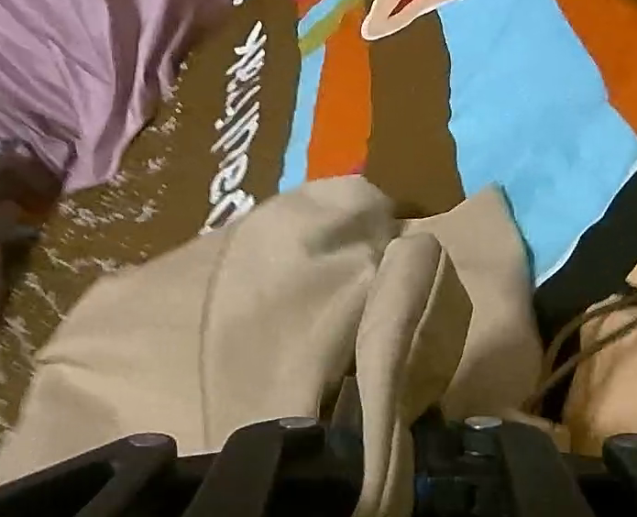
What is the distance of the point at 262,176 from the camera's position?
1.838ft

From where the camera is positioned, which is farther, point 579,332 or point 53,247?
point 53,247

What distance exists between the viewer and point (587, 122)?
26.0 centimetres

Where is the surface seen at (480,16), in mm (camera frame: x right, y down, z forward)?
(104, -159, 421)

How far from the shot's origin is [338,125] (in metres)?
0.500

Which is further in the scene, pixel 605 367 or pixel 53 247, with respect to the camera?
pixel 53 247

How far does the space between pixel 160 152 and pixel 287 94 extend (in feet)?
0.957

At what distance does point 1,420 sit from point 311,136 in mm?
543

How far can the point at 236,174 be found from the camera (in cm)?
61.5

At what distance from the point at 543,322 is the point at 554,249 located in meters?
0.034

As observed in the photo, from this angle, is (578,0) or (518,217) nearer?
(518,217)

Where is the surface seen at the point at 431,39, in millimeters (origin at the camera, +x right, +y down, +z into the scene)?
(79, -156, 467)

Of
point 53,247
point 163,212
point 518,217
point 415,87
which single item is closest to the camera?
point 518,217

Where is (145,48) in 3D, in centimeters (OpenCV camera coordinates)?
(-28.9, -33.9, 106.3)

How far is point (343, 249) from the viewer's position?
236mm

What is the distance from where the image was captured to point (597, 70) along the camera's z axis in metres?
0.273

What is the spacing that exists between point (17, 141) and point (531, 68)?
1423 millimetres

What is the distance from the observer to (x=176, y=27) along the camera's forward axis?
3.596 ft

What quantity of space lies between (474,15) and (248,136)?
0.276 metres

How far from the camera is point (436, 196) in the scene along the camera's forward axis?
1.112ft

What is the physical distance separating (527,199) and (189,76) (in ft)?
2.668

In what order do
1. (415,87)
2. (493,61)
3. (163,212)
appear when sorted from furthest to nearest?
(163,212), (415,87), (493,61)

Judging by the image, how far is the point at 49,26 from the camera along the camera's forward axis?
1060 millimetres
